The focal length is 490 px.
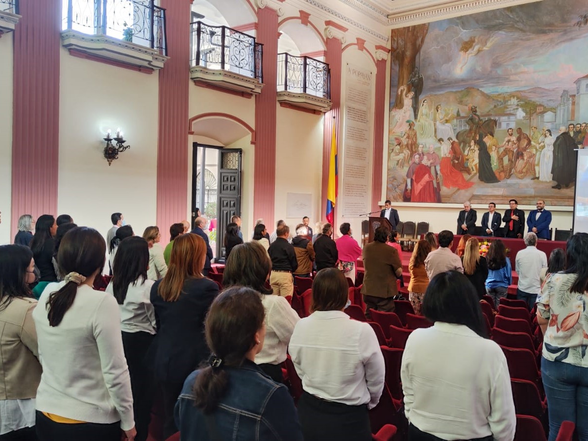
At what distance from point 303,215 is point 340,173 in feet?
5.99

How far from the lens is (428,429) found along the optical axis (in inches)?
68.4

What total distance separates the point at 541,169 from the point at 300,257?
8.09m

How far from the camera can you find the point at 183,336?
7.91ft

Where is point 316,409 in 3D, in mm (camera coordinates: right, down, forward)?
(97, 793, 2035)

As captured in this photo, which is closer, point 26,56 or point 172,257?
point 172,257

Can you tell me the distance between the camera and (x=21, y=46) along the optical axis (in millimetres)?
7391

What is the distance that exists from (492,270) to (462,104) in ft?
28.5

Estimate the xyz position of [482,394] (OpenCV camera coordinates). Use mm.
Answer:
(632, 582, 1597)

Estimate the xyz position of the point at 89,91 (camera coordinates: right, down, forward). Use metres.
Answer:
(-3.39, -2.14, 8.26)

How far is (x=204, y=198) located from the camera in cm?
1484

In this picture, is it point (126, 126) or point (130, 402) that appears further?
point (126, 126)

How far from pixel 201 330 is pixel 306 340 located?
2.07 feet

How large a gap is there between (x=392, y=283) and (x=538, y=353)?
1.53 metres

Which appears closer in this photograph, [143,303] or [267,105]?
[143,303]

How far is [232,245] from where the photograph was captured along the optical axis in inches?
261

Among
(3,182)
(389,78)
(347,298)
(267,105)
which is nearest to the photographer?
(347,298)

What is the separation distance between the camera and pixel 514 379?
9.00 ft

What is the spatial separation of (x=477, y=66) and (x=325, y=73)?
4144mm

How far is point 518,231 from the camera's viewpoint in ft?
34.7

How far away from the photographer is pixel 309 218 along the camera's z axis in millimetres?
12651

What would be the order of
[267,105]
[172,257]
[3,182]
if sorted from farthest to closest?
[267,105], [3,182], [172,257]

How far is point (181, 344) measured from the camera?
94.5 inches
